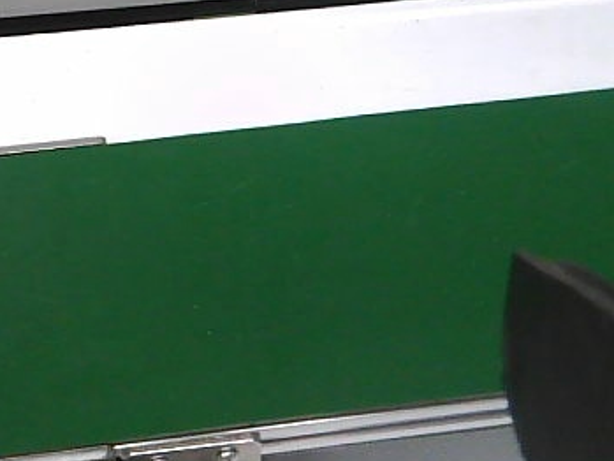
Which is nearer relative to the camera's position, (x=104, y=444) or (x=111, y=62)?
(x=104, y=444)

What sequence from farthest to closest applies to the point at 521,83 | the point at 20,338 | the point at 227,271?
the point at 521,83, the point at 227,271, the point at 20,338

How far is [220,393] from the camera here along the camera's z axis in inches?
12.72

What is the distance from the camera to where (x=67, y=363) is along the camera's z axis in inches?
12.91

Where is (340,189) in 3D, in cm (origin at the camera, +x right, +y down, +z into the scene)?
(1.5, -1.8, 38.8)

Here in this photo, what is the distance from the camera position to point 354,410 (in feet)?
1.05

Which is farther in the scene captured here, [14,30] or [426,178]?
[14,30]

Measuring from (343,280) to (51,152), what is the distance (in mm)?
151

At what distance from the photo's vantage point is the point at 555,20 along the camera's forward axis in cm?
58.0

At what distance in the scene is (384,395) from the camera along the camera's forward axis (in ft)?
1.07

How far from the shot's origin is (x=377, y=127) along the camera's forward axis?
41.4cm

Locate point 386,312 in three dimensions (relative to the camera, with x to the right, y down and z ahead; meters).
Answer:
(0.030, 0.031, 0.349)

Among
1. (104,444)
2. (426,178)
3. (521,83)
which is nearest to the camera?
(104,444)

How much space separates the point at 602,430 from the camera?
0.10 metres

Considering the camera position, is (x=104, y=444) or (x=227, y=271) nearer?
(x=104, y=444)

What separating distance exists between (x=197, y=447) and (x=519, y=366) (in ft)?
0.72

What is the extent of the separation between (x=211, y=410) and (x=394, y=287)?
89 mm

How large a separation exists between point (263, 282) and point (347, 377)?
5.3 cm

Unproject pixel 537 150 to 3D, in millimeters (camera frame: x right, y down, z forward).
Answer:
(105, -37, 408)

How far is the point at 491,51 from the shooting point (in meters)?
0.56

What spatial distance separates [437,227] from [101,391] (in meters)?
0.15

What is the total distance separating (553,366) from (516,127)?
12.86 inches

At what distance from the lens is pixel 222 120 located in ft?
1.68
